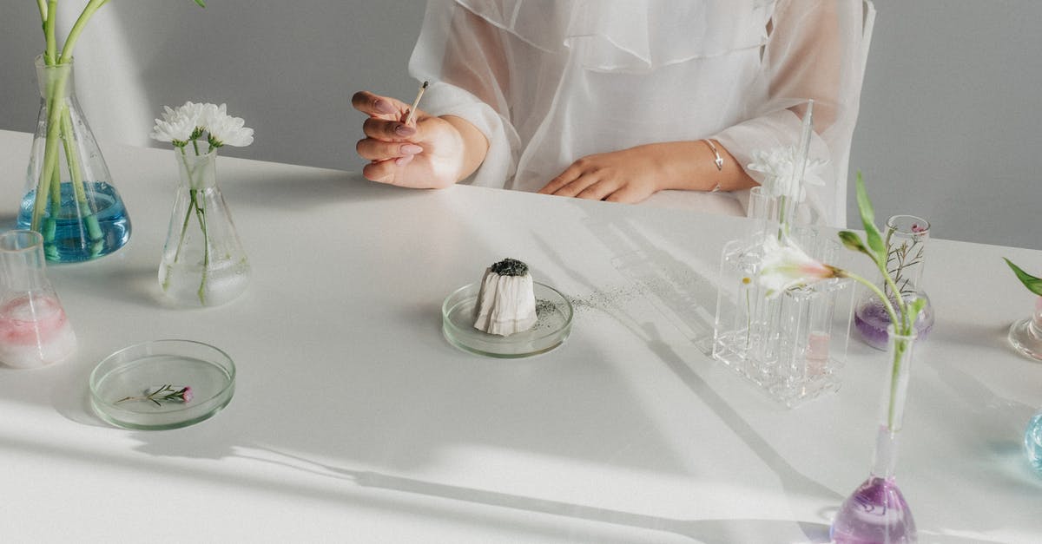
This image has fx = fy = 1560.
Query: the point at (614, 241) further from lens than the glass petri dish @ (157, 373)
[A] Yes
[B] No
Result: A
Query: Measure how far the glass erlenmeyer flask @ (201, 238) and the glass petri dish @ (157, 373) are from each other.
[A] 4.8 inches
[B] 2.4 inches
Result: A
Query: Need to know how much deeper the point at (403, 298) is than the point at (329, 444).
[A] 6.5 inches
[B] 4.1 inches
Result: A
Query: For this image, determine the depth of the glass erlenmeyer flask @ (201, 238).
[A] 98.4 inches
[B] 67.5 inches
[C] 46.4 inches
Result: C
Query: the depth at the point at (793, 344)?
[A] 43.2 inches
[B] 26.5 inches
Result: A
